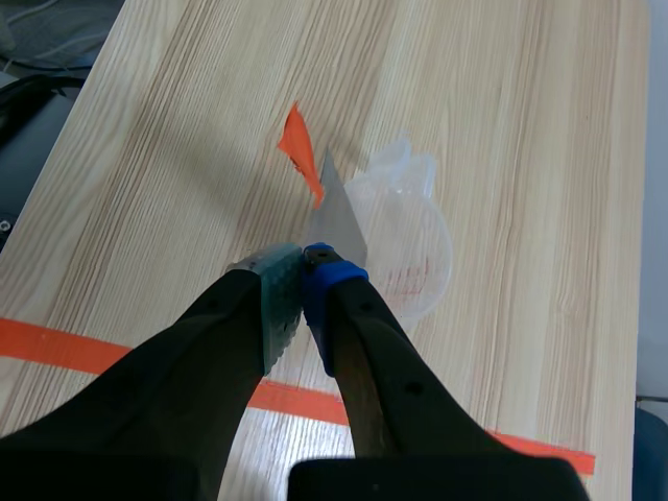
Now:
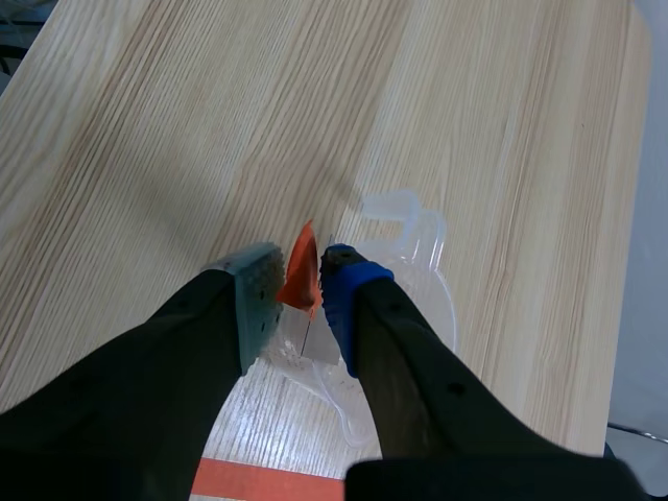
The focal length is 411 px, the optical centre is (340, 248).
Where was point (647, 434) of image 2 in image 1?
out of view
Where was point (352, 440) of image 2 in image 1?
hidden
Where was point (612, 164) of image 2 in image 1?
[612, 123]
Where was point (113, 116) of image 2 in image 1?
[160, 103]
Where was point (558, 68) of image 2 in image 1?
[546, 40]
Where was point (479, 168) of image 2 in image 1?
[476, 131]
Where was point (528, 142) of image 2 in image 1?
[522, 107]
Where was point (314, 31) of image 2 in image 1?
[315, 27]
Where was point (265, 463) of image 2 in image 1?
[303, 385]
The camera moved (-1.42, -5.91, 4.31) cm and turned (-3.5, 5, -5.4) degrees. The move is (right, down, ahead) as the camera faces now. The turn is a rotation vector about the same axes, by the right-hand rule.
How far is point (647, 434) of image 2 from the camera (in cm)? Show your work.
Same point in image 1: out of view, so can't triangulate
Estimated depth ~ 98.5 cm
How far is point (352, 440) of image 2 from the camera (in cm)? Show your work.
Same point in image 1: hidden, so can't triangulate
Estimated depth ~ 28.9 cm
